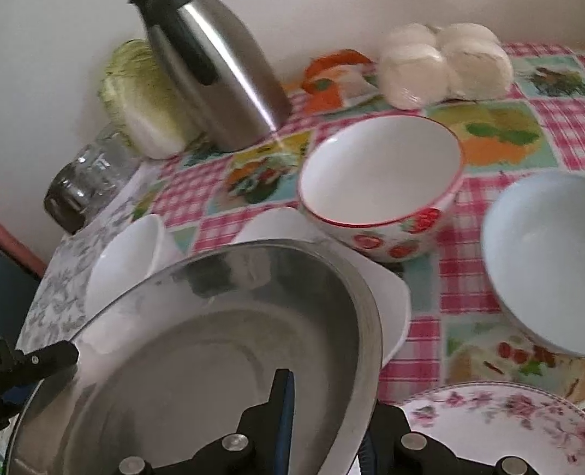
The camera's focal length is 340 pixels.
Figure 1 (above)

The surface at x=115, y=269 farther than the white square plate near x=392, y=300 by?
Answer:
Estimated 0.145 metres.
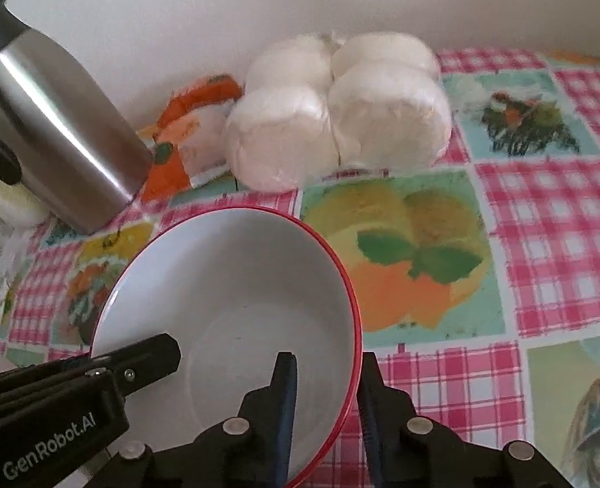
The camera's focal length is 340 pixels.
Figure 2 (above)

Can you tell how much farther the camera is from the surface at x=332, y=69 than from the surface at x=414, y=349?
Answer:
About 0.053 metres.
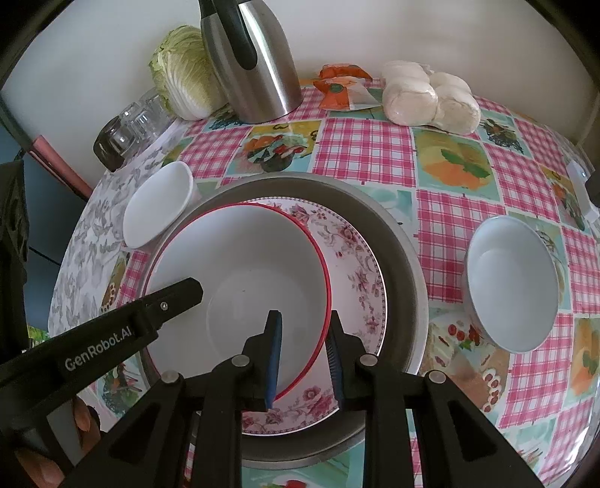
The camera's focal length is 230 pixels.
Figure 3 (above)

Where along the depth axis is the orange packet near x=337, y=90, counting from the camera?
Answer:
0.261 metres.
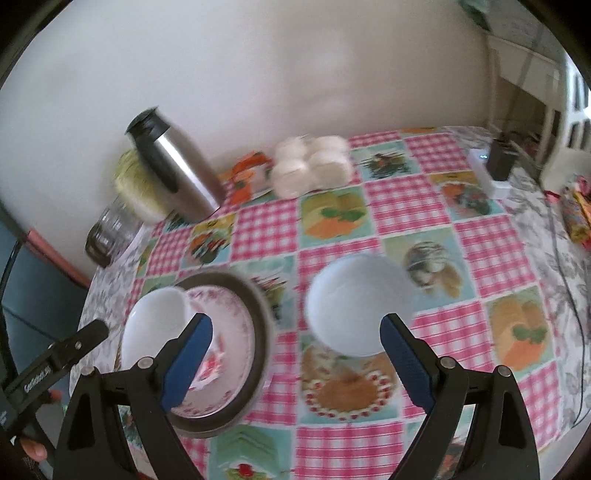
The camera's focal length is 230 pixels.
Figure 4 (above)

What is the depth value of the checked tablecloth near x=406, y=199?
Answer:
0.324 metres.
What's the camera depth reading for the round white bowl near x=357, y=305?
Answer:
Close to 0.242 metres.
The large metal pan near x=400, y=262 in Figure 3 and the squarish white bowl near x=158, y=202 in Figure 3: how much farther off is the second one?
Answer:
Just about 0.116 metres.
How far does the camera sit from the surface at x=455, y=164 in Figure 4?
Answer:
It's 0.333 metres away.
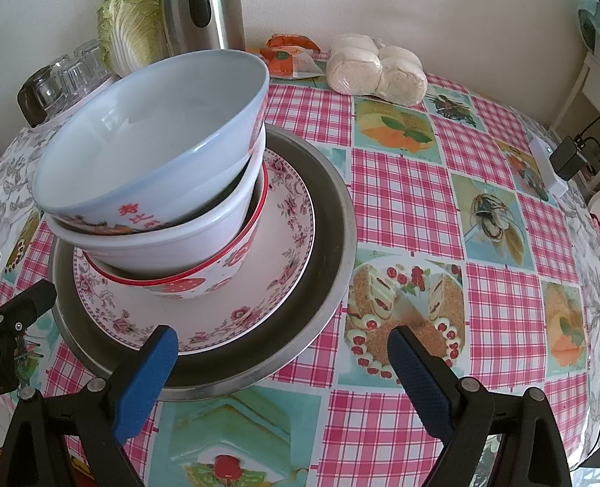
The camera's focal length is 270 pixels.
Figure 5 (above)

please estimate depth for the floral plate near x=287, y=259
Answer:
Depth: 0.176 metres.
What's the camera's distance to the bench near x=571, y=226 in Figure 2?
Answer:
About 0.154 metres from the camera.
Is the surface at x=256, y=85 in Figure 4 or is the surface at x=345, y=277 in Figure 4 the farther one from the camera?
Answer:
Probably the surface at x=256, y=85 in Figure 4.
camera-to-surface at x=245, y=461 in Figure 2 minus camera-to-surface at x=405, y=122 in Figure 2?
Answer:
-0.111 metres.
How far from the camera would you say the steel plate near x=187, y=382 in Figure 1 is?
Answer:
About 0.160 metres from the camera.
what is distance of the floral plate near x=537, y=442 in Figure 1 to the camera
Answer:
It's 0.109 metres away.
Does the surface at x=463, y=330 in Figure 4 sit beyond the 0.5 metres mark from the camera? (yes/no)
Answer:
No
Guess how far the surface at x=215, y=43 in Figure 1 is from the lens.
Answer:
0.335 metres, roughly.
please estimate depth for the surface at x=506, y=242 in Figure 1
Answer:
The camera is 0.157 metres from the surface at x=506, y=242 in Figure 1.
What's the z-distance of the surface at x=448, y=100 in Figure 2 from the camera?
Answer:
I'd say 0.243 metres.
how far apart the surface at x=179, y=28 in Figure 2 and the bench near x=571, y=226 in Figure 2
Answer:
About 0.417 metres apart.
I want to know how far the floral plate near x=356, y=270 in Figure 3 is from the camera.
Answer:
Looks like 0.159 metres.
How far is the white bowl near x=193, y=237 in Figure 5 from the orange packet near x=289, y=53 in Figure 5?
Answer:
I'd say 0.365 metres.
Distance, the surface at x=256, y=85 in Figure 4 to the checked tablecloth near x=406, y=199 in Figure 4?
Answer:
They're about 0.398 metres apart.
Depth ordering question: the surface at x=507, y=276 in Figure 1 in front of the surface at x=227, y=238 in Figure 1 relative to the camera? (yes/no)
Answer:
Yes
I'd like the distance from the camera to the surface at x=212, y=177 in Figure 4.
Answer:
The depth is 0.446 metres.
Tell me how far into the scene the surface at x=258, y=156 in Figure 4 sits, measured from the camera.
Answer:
About 0.469 metres.
